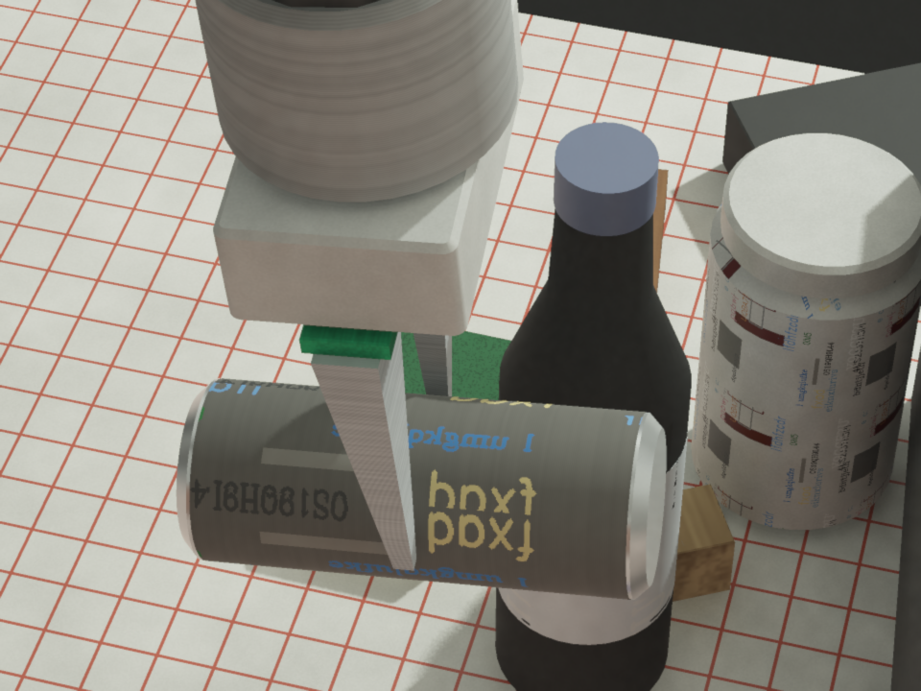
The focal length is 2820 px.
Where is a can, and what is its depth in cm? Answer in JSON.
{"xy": [467, 490], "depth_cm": 77.8}
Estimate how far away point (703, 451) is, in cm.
100.9
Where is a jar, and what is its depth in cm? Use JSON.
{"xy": [808, 330], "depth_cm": 93.0}
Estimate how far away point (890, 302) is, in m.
0.930
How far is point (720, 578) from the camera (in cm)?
98.7
